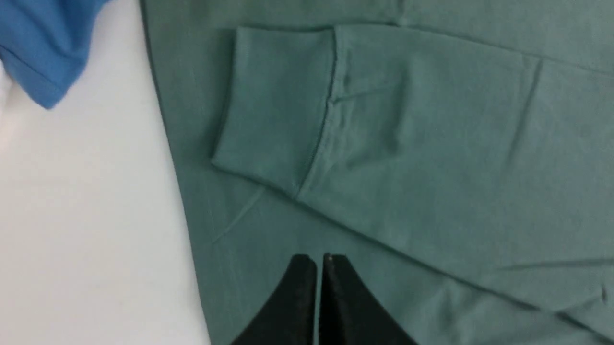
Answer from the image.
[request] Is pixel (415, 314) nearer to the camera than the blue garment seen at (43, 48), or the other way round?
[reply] blue garment seen at (43, 48)
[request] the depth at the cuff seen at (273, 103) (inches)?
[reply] 9.6
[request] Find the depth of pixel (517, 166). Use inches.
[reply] 9.9
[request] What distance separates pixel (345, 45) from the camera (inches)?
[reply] 9.6
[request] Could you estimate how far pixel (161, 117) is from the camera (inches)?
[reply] 9.8
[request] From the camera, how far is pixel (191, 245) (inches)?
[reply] 9.9
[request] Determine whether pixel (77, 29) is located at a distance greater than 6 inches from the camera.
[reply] yes
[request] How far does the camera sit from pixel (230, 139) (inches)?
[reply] 9.6
